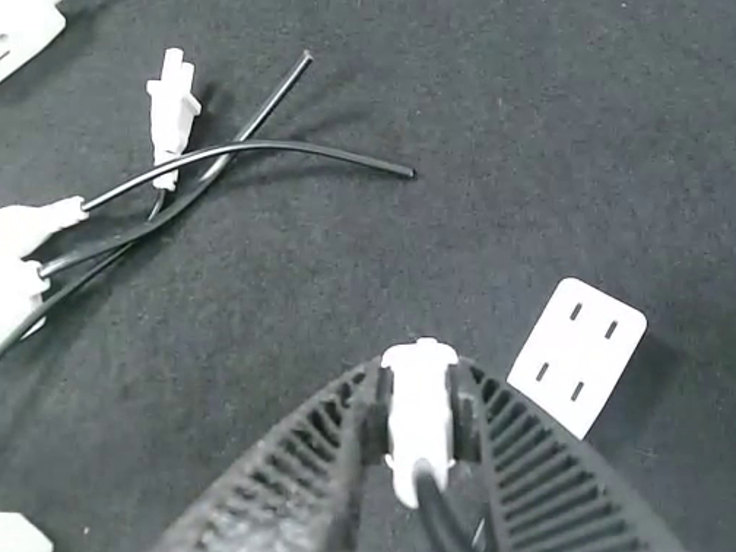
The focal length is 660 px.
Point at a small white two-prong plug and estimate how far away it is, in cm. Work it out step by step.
Location: (421, 416)
Opposite edges: (387, 422), (451, 422)
Span in the image = 451 - 387 = 64 px
Physical span ≈ 1.2 cm
Distance = focal length · physical span / span in the image = 660 · 1.2 / 64 = 12.4 cm
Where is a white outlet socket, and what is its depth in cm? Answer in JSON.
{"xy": [583, 351], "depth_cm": 19.8}
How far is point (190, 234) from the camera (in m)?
0.252
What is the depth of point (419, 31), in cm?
27.3
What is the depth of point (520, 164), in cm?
24.7
